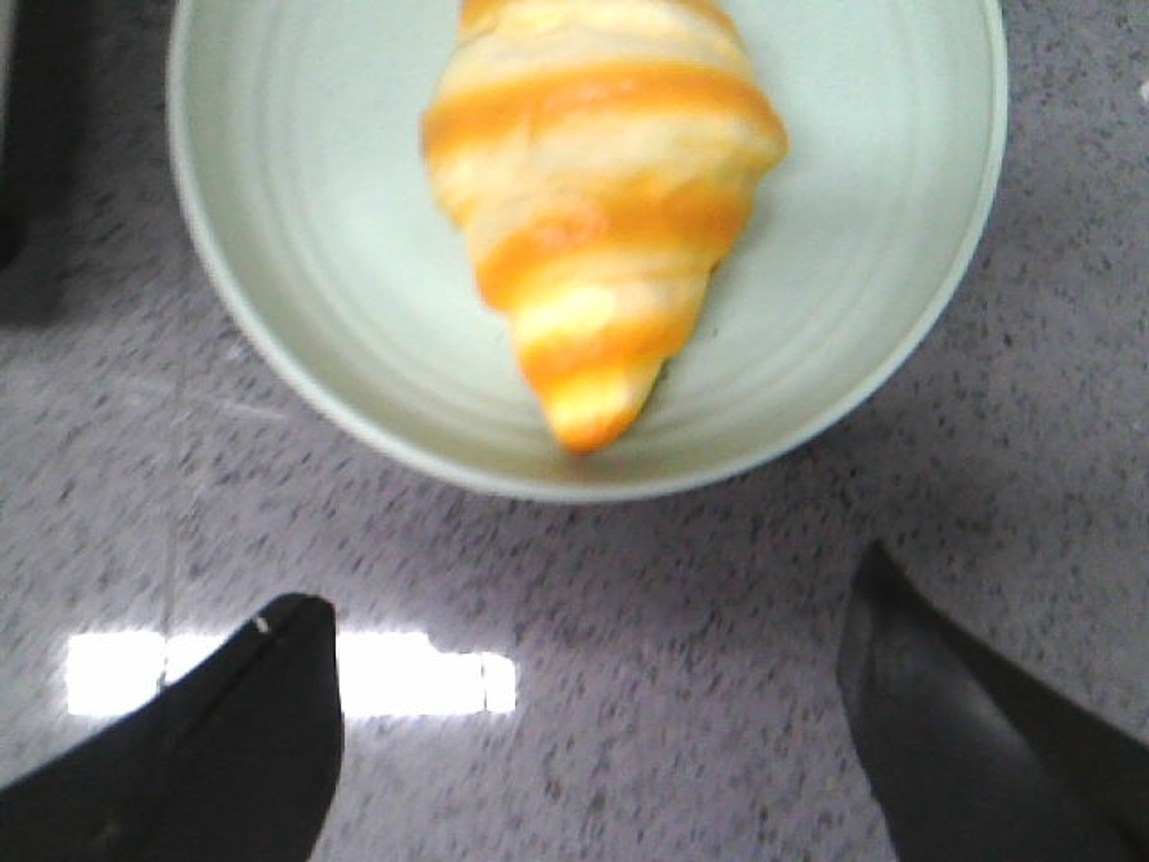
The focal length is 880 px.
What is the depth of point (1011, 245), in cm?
23.9
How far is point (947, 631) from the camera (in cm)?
9.6
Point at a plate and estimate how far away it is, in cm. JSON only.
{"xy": [329, 250], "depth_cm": 22.6}
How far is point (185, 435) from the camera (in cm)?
23.2
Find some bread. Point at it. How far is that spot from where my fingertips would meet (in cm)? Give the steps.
Where the fingertips would meet: pixel (591, 652), depth ≈ 11.7 cm
Bread: pixel (604, 135), depth ≈ 18.6 cm
Ahead = object depth − fingertip depth = 18.6 − 11.7 = 6.9 cm
Right of the fingertips ≈ 0.4 cm
Down from the fingertips ≈ -9.0 cm
Distance = √(ahead² + right² + down²) = √(6.9² + 0.4² + (-9.0)²) = 11.3 cm
